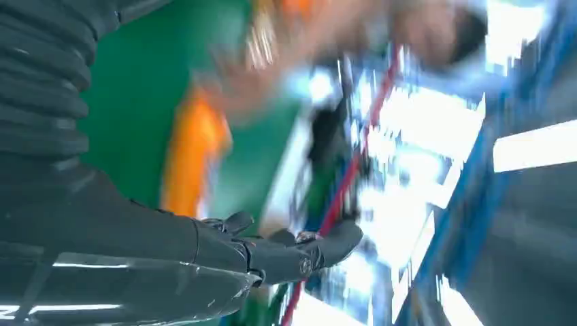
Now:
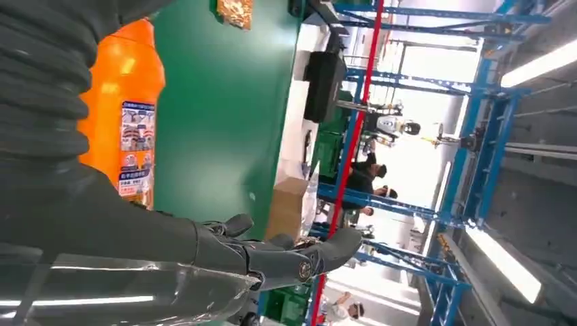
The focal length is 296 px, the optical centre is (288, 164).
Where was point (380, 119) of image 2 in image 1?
[374, 165]
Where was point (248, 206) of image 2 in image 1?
hidden
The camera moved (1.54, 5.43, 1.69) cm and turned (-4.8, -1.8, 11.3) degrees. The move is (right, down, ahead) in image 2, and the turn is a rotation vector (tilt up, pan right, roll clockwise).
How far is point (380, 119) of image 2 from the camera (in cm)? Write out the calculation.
Same point in image 1: (374, 165)
Lens distortion: small
Corrected for the turn = (374, 165) rotated by (4.8, 1.8, -11.3) degrees = (381, 122)
Disparity in y = 122 − 119 = 3 px, too small to triangulate
Estimated depth ≈ 391.4 cm
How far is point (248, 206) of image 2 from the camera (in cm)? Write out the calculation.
Same point in image 1: hidden, so can't triangulate
Estimated depth ≈ 85.0 cm
